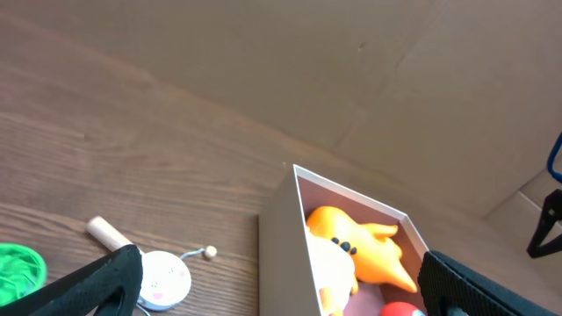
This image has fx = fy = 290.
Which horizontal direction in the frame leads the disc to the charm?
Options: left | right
right
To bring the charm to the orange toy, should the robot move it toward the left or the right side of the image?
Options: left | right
right
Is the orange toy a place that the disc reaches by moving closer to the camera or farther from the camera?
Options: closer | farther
farther
